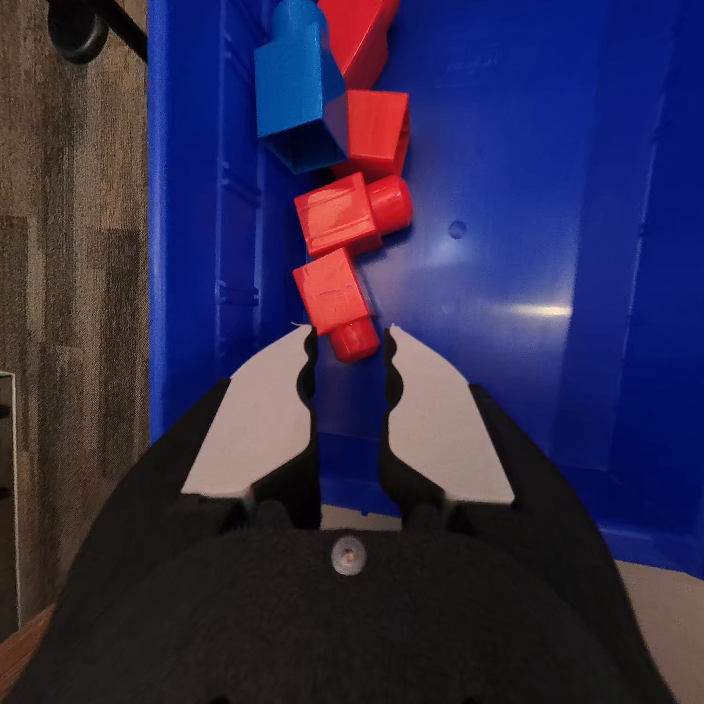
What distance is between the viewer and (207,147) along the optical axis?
0.110 meters

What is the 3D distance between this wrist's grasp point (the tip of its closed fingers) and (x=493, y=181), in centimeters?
11.9

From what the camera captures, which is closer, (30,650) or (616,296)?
(616,296)

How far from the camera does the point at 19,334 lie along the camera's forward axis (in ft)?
4.109

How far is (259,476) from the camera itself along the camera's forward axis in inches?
2.55

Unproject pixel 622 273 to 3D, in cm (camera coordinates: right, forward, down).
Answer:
(14.2, 15.5, -4.1)

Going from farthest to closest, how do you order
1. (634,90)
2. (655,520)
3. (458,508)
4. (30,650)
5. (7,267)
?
(7,267) → (30,650) → (634,90) → (655,520) → (458,508)

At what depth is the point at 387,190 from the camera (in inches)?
5.83

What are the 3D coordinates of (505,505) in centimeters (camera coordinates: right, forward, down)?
(3.2, 6.1, 3.2)

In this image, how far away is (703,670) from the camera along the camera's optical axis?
166 mm

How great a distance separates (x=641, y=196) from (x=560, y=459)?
0.475ft

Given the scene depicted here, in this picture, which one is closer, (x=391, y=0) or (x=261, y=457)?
(x=261, y=457)

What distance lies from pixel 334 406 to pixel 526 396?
0.377 ft

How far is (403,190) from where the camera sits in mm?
148

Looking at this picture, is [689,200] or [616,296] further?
[616,296]

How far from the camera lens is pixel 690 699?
16.8 cm

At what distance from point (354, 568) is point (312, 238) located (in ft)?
0.473

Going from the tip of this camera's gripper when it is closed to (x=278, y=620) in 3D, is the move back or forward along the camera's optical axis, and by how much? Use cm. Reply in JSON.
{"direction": "back", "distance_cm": 10.1}

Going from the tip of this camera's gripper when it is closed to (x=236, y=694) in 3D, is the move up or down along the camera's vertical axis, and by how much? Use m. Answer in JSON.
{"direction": "down", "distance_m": 0.052}

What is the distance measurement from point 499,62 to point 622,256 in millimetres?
123

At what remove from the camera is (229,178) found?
0.121 meters

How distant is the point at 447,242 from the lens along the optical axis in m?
0.172

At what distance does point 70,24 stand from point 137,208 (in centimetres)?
65.7

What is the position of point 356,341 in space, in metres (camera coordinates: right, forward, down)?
(0.002, 0.161, -0.005)

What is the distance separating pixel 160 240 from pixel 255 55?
0.096 m

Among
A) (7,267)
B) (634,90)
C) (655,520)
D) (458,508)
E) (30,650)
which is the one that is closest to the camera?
(458,508)

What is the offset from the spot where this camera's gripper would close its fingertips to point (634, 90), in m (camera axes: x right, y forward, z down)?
(0.143, 0.004, -0.121)
